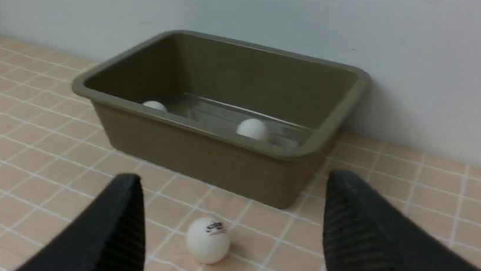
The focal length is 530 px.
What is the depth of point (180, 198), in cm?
57.9
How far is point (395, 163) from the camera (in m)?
0.635
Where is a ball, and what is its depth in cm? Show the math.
Location: (208, 242)
Edges: (186, 245), (228, 235)
Size in pixels = sqrt((228 - 186)^2 + (245 - 235)^2) = 43 px
Physical size: about 3.8 cm
Depth = focal length * physical size / size in pixels = 530 * 3.8 / 43 = 46.8 cm
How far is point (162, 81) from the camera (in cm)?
76.0
